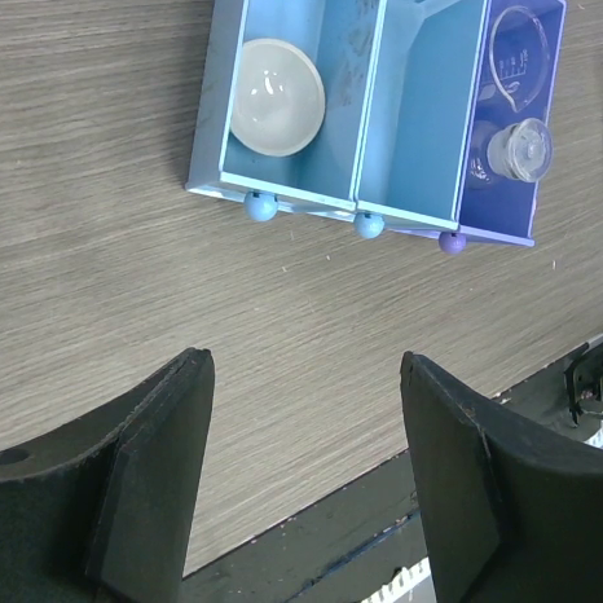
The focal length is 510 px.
Give the distance from the end effector fingertips to the small white round dish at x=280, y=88. Use cm. No need to be exact. Reply in plain English.
Something like 20 cm.
